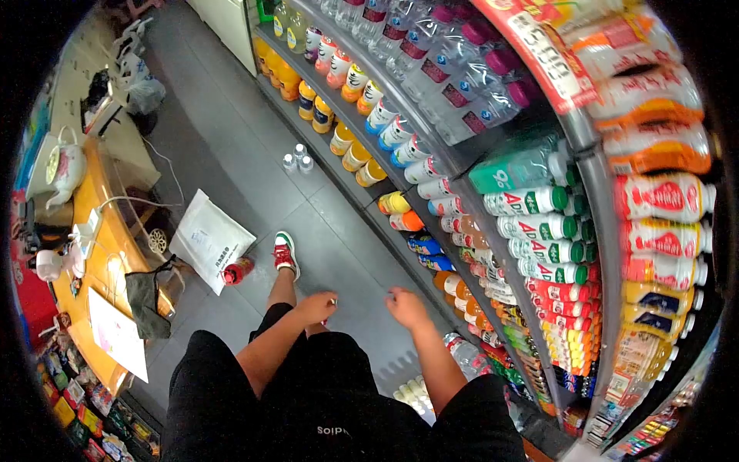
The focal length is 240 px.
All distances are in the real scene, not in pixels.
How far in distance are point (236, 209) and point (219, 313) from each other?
0.65 meters

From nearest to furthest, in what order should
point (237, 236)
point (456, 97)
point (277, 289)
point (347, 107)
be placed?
point (456, 97) < point (347, 107) < point (277, 289) < point (237, 236)

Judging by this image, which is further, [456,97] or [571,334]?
[571,334]

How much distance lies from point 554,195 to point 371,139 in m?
0.56

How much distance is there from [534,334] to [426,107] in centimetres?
77.2

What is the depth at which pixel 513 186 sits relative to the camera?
37.2 centimetres

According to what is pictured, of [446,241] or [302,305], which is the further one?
[446,241]

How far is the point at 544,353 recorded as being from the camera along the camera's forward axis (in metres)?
0.63

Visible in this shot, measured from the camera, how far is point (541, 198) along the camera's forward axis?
1.099ft

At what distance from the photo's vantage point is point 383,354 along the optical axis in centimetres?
139.7

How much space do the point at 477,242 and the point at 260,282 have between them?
3.398 ft

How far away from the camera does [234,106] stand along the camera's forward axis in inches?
40.27

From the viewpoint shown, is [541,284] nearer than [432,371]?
No

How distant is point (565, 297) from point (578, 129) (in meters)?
0.41

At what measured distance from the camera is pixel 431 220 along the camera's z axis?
0.79 metres

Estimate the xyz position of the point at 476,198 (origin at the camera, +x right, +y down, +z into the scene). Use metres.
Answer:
(0.236, -0.088, 0.485)

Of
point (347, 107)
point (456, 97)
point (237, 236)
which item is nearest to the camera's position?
point (456, 97)

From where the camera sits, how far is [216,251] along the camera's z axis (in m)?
1.00

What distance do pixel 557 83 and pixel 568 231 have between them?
26.7 centimetres

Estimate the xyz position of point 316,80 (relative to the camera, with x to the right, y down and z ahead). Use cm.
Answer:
(-18.0, -52.3, 64.5)

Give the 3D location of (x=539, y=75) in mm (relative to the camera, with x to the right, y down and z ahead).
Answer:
(193, -186, 170)

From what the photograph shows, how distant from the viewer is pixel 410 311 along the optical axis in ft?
1.62

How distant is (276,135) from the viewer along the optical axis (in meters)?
1.11
